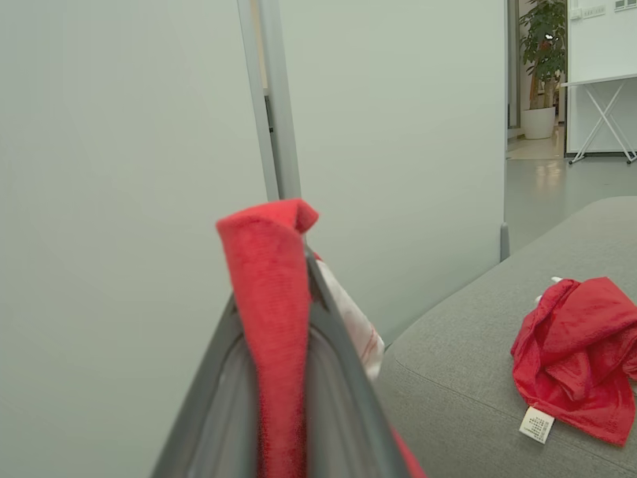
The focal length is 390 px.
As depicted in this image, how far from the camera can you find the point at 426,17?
929mm

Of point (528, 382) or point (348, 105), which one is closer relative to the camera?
point (528, 382)

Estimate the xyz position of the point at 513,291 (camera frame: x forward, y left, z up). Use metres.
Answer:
(0.647, -0.306, -0.083)

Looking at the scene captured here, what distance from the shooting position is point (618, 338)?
1.370 feet

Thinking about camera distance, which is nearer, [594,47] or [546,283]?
[546,283]

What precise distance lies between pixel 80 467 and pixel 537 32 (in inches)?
203.98

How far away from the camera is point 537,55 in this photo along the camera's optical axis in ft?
13.990

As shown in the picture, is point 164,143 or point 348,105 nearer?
point 164,143

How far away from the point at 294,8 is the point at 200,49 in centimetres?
20.6

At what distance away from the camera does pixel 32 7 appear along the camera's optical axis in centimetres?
40.3

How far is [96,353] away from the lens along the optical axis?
0.515 metres

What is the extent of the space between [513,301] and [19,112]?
721 mm

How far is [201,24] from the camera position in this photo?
1.837ft

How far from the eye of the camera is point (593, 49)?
310.2cm

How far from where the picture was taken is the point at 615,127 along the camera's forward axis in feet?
10.281

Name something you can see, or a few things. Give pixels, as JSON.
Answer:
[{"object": "red garment", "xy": [272, 340]}]

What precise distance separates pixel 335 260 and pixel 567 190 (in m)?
2.414

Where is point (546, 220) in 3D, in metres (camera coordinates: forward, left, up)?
(2.189, -1.205, 0.101)
